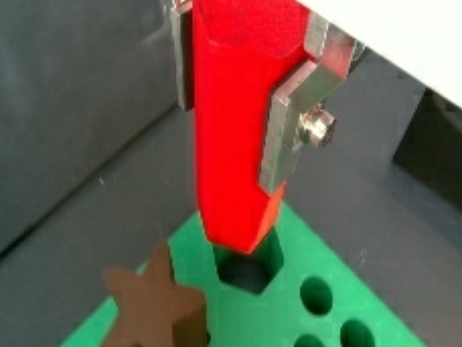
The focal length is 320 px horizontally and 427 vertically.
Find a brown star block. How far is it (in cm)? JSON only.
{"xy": [161, 325], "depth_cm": 15.3}
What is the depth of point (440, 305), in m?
0.26
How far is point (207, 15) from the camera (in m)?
0.12
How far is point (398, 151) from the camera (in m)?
0.32
